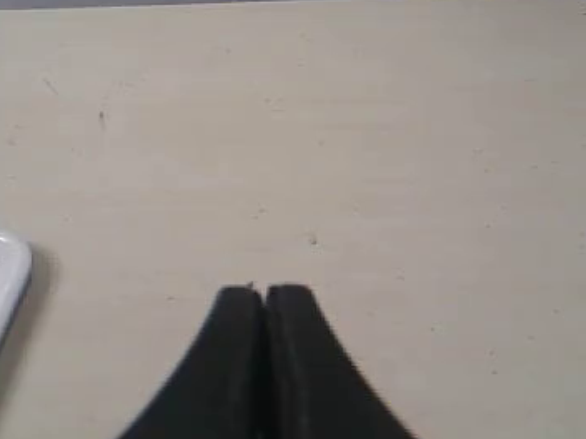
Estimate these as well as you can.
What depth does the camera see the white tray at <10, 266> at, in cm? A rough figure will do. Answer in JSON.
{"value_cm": 40}
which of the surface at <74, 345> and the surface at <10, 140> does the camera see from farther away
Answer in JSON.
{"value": "surface at <10, 140>"}
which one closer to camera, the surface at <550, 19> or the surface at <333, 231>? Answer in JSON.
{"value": "surface at <333, 231>"}
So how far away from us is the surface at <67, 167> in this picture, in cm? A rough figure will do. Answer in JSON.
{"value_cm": 48}
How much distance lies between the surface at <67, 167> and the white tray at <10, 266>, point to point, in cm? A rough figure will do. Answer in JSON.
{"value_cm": 9}
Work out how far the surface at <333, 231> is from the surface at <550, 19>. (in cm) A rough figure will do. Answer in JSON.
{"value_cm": 32}
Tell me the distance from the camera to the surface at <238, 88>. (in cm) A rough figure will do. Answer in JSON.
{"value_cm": 55}
